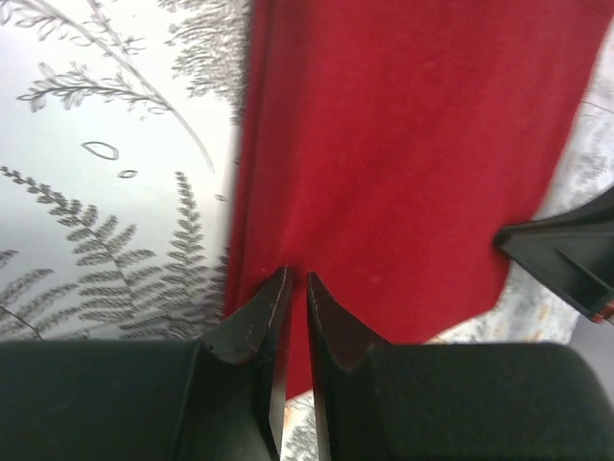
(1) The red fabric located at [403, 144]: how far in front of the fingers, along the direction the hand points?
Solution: About 5.7 cm, forward only.
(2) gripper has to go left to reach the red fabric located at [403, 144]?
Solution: no
